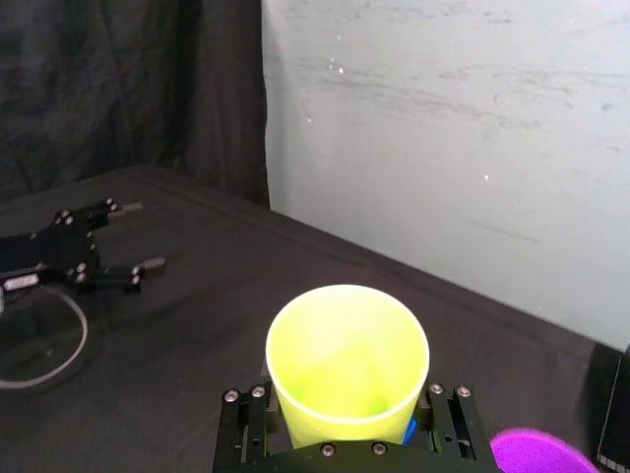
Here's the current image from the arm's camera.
The photo places the surface at [316, 160] at a depth of 90.0 centimetres.
For the surface at [102, 425] versus the surface at [292, 243], the deeper object is the surface at [292, 243].
The surface at [464, 190] is at a depth of 69.6 centimetres.
Measured in 3D, the distance from the surface at [102, 425] to the surface at [464, 190] is 63.0 centimetres.
